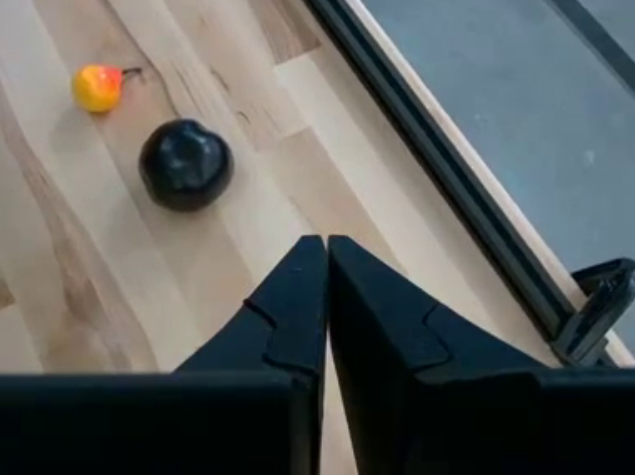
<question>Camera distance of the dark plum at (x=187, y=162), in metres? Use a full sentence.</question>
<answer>Along the camera's viewing axis, the dark plum at (x=187, y=162) is 0.324 m out.</answer>
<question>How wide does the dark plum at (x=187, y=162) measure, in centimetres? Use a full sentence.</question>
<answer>Width-wise, the dark plum at (x=187, y=162) comes in at 5.6 cm.</answer>
